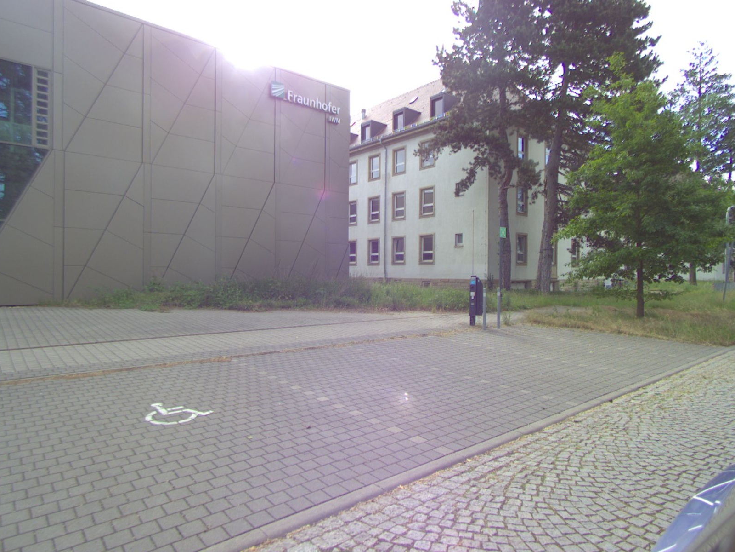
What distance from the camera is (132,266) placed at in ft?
51.9

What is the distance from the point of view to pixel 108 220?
15.3m

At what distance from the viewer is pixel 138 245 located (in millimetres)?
15965

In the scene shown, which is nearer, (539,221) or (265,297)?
(265,297)

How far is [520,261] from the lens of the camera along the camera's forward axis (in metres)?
32.8

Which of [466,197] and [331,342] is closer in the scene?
[331,342]

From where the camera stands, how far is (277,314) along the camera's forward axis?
13.6 m

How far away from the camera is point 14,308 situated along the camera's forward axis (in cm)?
1277

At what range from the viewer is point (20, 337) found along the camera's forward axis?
863cm

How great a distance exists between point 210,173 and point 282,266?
15.8 ft

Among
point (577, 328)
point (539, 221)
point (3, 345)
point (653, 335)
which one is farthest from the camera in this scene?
point (539, 221)

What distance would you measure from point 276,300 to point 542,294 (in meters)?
13.9

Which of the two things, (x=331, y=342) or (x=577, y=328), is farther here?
(x=577, y=328)

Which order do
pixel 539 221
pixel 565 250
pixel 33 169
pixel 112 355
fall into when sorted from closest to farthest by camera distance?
pixel 112 355
pixel 33 169
pixel 539 221
pixel 565 250

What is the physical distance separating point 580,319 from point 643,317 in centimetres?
253

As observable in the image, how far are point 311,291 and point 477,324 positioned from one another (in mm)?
6585

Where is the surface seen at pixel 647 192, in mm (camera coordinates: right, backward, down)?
(8748, -14765, -2511)

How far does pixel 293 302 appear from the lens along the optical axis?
15825 millimetres

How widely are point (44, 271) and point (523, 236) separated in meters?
29.8

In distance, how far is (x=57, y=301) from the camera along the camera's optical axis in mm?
13929

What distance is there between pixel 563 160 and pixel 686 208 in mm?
18323

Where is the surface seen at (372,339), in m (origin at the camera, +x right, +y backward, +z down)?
(0.10, -10.04, 1.34)

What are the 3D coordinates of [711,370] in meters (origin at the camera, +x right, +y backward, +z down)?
(5.73, -7.98, 1.50)
